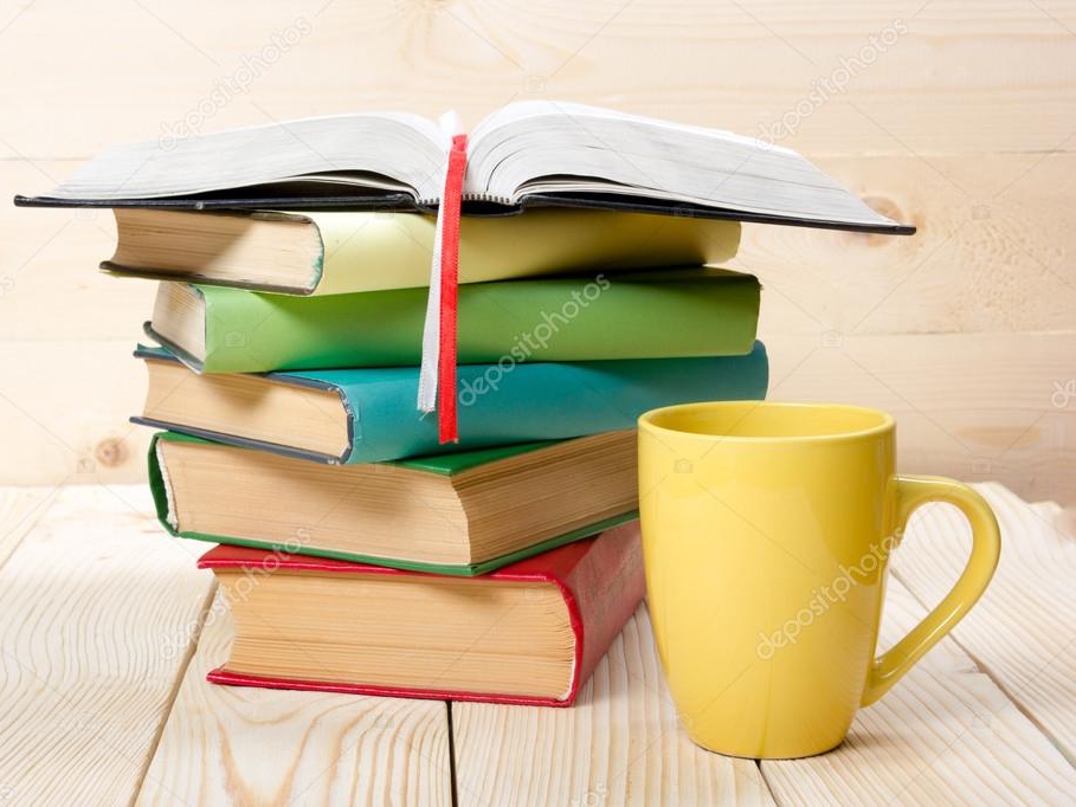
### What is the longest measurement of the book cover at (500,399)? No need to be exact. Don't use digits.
twenty-one centimetres

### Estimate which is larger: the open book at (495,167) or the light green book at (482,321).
the open book

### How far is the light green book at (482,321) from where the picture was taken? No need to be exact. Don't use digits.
sixty-two centimetres

